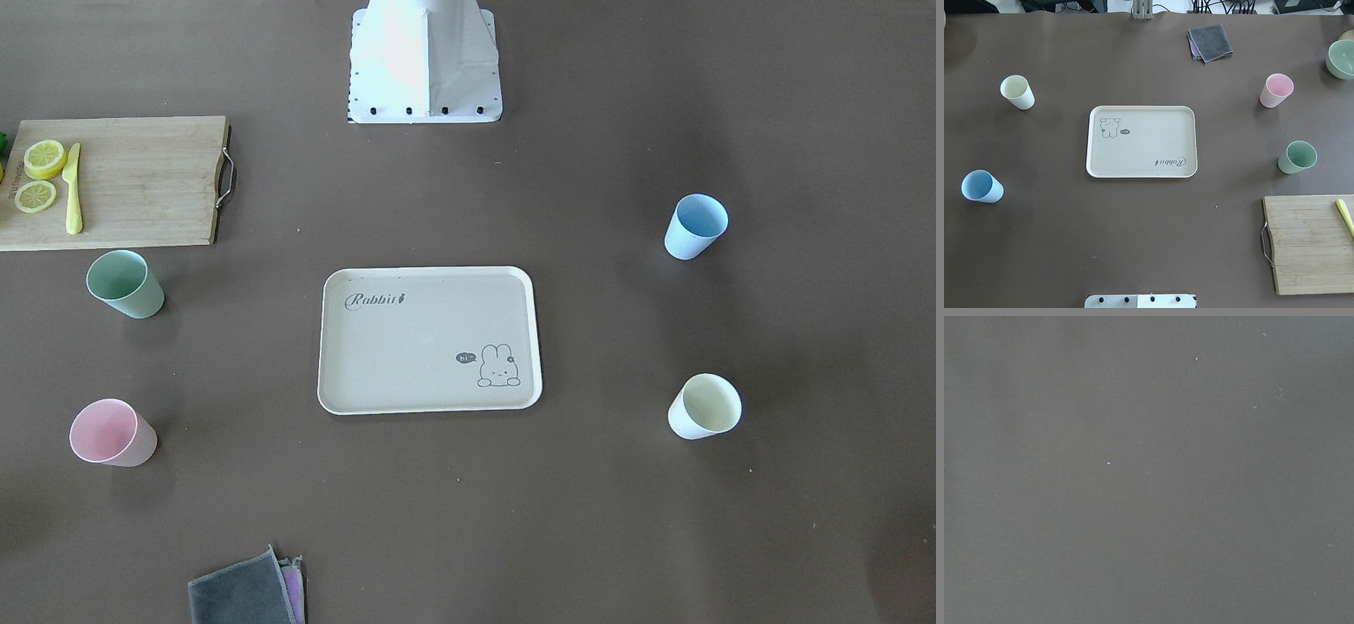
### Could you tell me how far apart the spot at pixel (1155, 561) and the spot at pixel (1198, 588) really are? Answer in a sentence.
The distance from the spot at pixel (1155, 561) to the spot at pixel (1198, 588) is 1.5 in.

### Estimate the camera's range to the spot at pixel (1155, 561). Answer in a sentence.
The distance from the camera to the spot at pixel (1155, 561) is 14.3 in.

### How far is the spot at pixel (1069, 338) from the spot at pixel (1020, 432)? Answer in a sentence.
Between the spot at pixel (1069, 338) and the spot at pixel (1020, 432), the distance is 3.3 in.

